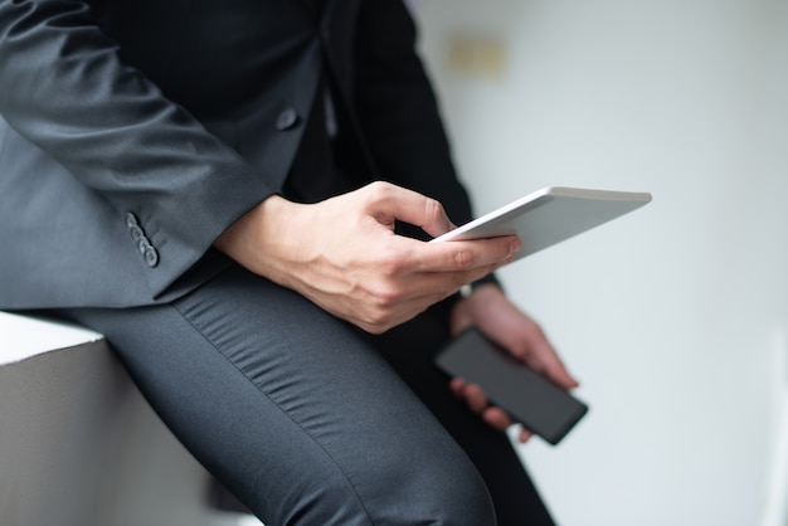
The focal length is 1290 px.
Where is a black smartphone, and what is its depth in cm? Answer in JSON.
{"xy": [512, 385], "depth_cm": 105.3}
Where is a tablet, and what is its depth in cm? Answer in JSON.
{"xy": [549, 217], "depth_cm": 78.9}
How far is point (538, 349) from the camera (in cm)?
109.0
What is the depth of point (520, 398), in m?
1.045
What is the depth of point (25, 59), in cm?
83.1
